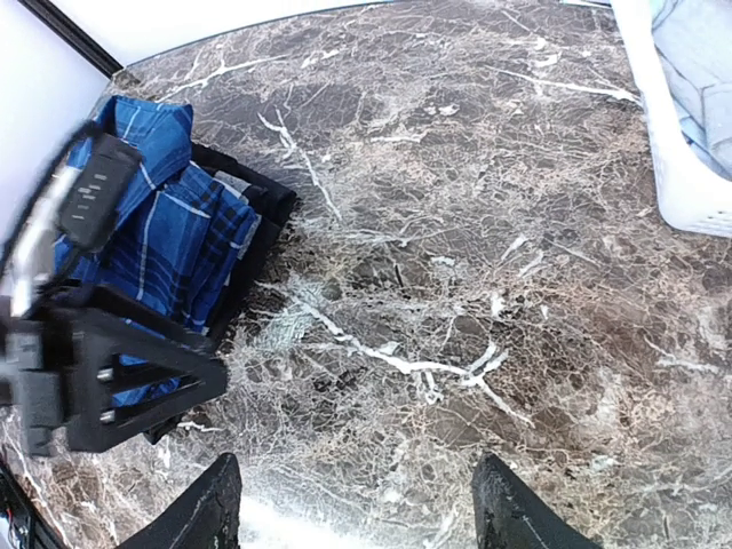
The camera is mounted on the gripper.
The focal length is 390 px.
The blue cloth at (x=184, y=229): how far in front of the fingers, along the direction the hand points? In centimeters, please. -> 16.5 centimeters
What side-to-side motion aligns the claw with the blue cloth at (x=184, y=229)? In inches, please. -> 4.4 inches to the left
